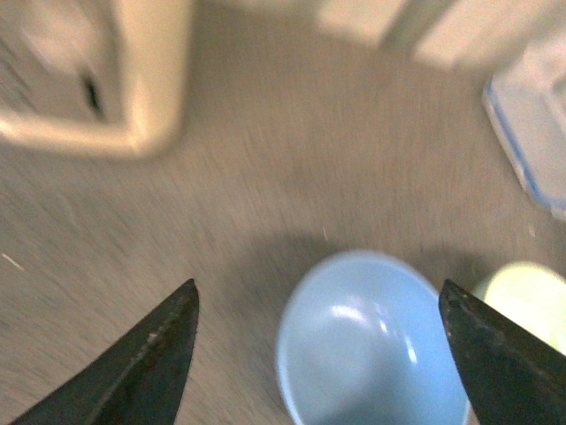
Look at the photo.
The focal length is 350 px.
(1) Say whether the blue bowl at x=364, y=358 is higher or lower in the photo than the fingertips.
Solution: Lower.
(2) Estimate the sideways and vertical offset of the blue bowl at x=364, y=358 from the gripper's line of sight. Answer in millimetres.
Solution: 63 mm right and 189 mm down.
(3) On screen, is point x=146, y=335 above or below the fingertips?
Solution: Below.
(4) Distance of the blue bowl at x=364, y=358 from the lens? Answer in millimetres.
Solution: 306 mm.
